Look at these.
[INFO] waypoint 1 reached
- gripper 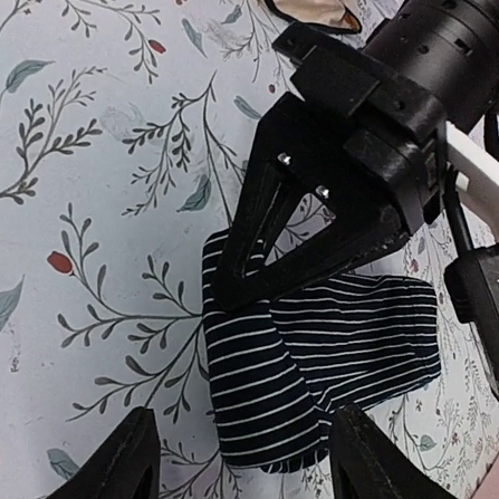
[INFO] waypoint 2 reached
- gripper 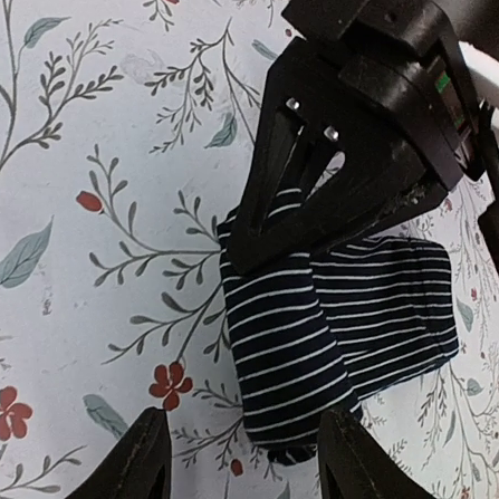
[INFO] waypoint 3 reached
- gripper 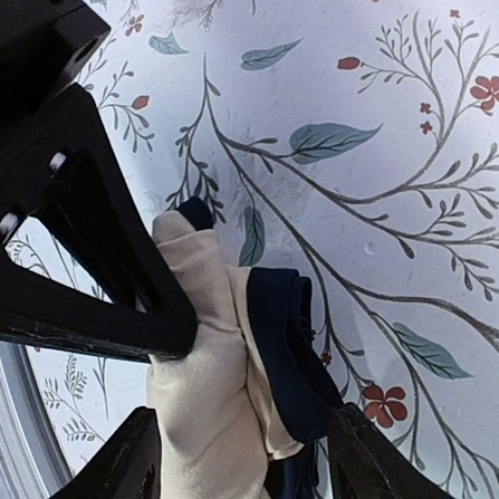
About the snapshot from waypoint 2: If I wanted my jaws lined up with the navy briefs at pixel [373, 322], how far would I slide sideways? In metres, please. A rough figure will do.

right by 0.07

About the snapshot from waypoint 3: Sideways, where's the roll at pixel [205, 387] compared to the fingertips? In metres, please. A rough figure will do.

left by 0.01

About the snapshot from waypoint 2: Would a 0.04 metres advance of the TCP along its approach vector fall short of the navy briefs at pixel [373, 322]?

yep

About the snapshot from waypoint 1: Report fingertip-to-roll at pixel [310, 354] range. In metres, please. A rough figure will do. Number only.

0.10

